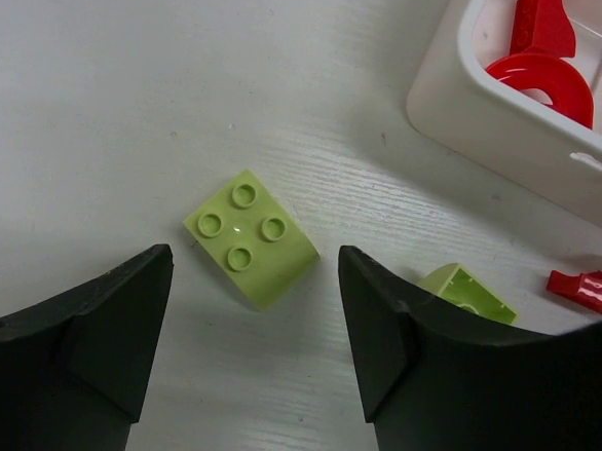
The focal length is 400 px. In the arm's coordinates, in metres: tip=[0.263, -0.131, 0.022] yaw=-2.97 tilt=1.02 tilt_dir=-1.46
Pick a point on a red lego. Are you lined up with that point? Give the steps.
Red lego: at (543, 30)
Where the gripper would land if lowered vertically: (258, 254)
Error right in the picture ≈ 0.120 m
Error up in the picture ≈ 0.093 m
Picture right, in the arm's axes = (cos(yaw), sin(yaw)) = (cos(-2.97), sin(-2.97)) = (-0.985, -0.171)
Picture up, in the arm's axes = (-sin(yaw), cos(yaw)) = (0.171, -0.985)
Move = error right × picture right + error up × picture up = 0.120 × (-0.985, -0.171) + 0.093 × (0.171, -0.985) = (-0.102, -0.112) m
New position = tip + move = (0.263, -0.131) + (-0.102, -0.112) = (0.161, -0.243) m
Distance to move = √((-0.102)² + (-0.112)²) = 0.151 m
Lined up (within 0.02 m)? 0.151 ≥ 0.02, so no
